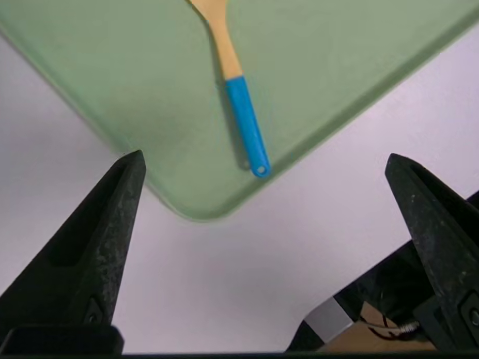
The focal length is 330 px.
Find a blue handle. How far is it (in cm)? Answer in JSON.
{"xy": [235, 84], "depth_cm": 23.6}
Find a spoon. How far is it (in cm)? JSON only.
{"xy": [203, 1], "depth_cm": 22.5}
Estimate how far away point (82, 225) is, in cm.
8.7
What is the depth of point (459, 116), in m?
0.28
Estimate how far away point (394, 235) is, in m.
0.31
